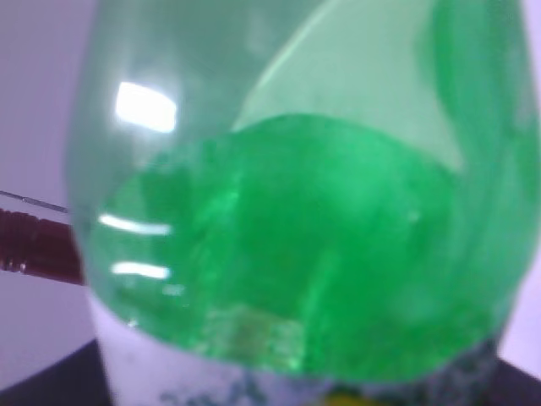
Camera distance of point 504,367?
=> Close to 7.3 centimeters.
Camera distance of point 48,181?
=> Close to 34.5 centimeters.
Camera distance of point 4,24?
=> Close to 32.9 centimeters.
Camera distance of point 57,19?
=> Close to 33.4 centimeters.
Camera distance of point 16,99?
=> Close to 33.6 centimeters.
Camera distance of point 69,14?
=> Close to 33.3 centimeters.
